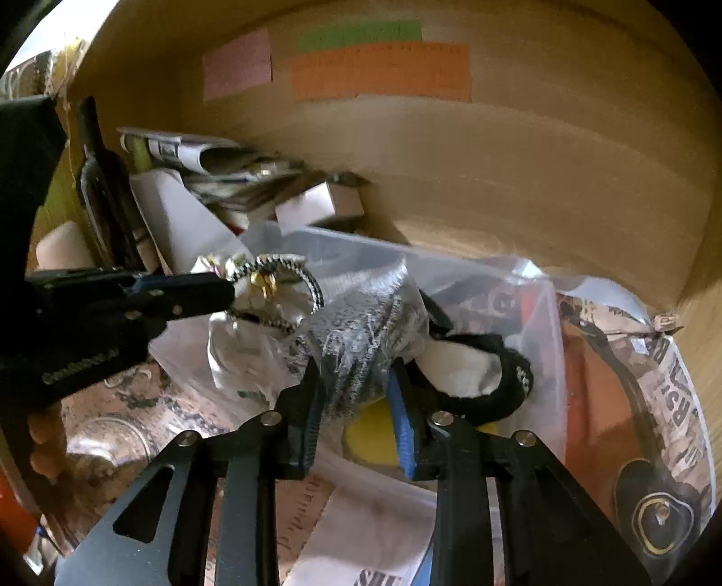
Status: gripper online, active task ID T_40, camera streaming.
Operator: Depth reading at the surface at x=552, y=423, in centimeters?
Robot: 9.2cm.
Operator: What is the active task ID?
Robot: T_40
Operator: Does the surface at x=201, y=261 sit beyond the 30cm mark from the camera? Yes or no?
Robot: No.
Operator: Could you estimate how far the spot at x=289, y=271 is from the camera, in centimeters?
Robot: 16.6cm.
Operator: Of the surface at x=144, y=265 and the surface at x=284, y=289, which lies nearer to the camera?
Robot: The surface at x=284, y=289.
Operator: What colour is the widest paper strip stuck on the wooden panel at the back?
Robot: The widest strip is orange.
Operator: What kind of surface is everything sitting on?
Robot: The things sit on a surface covered with printed paper or a printed sheet, in front of a curved wooden panel.
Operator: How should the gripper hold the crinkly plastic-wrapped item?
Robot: Gently, without tearing the plastic.
